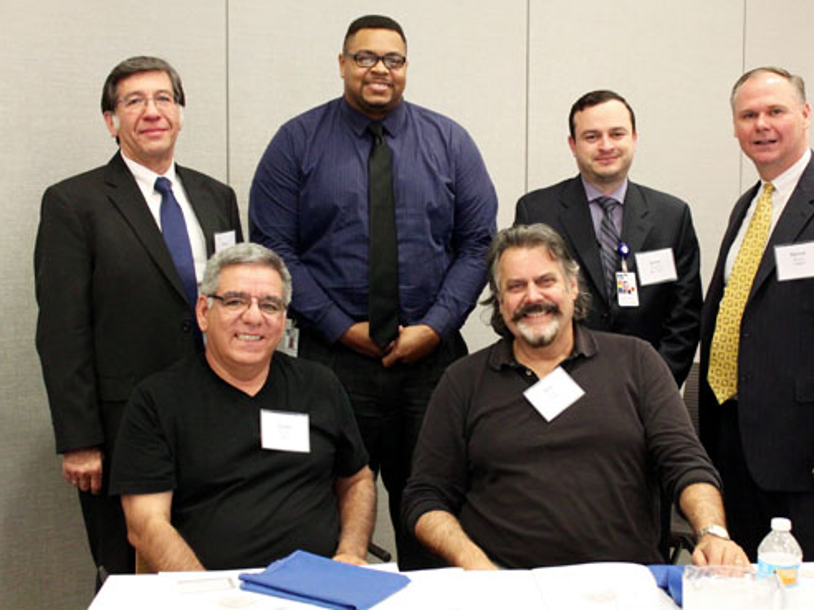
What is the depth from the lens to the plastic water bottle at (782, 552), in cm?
171.4
